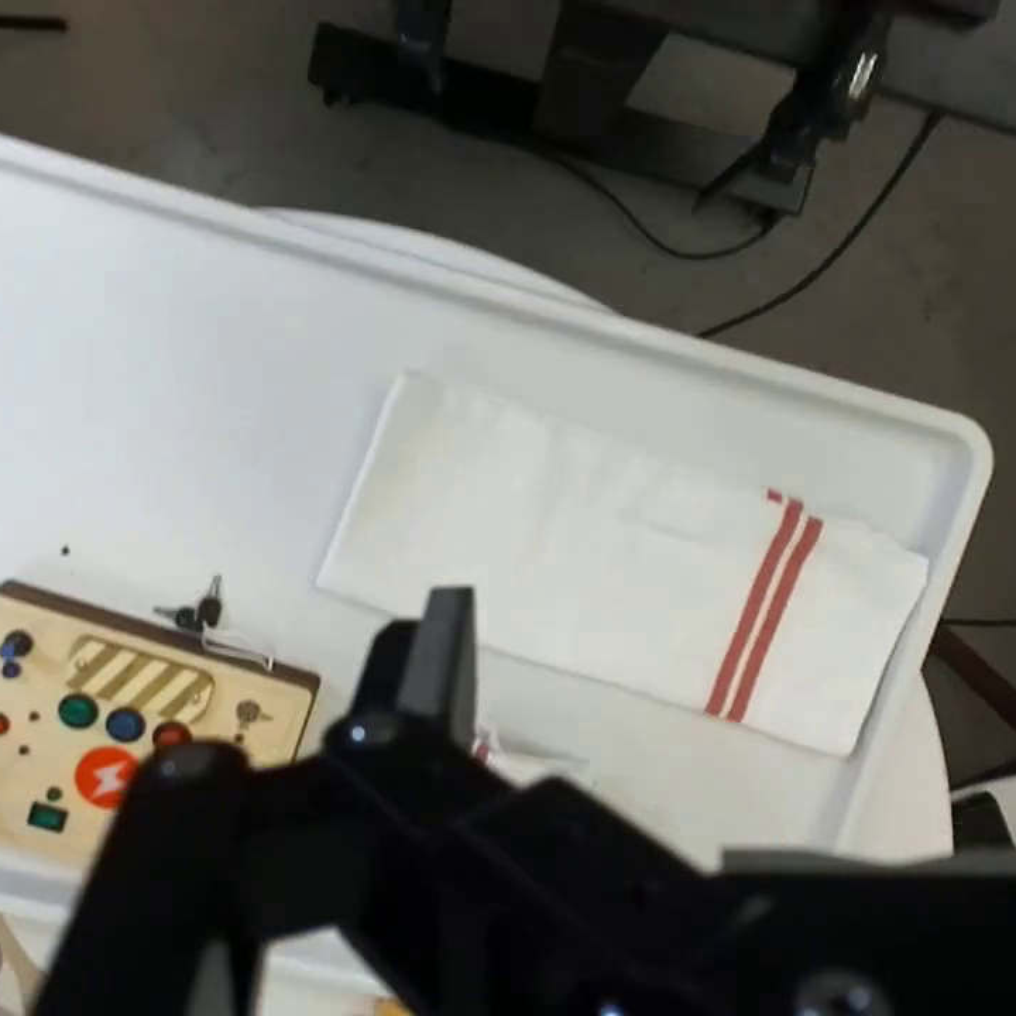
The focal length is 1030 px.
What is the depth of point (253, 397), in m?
0.62
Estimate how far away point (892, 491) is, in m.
0.64
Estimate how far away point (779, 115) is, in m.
0.56
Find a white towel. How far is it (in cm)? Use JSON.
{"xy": [665, 580], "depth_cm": 63.8}
